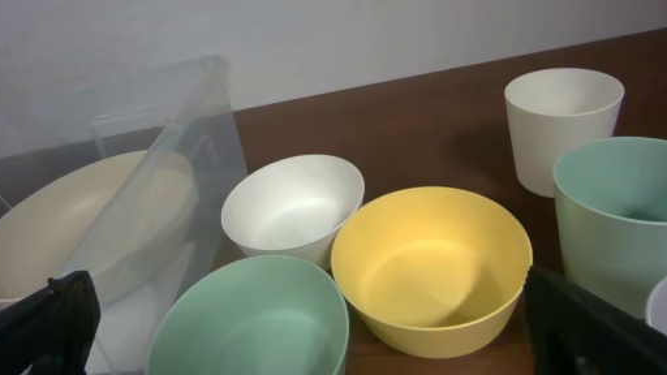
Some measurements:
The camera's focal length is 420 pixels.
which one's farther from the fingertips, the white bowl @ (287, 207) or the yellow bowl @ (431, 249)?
The white bowl.
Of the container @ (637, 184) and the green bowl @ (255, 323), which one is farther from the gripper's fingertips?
The container.
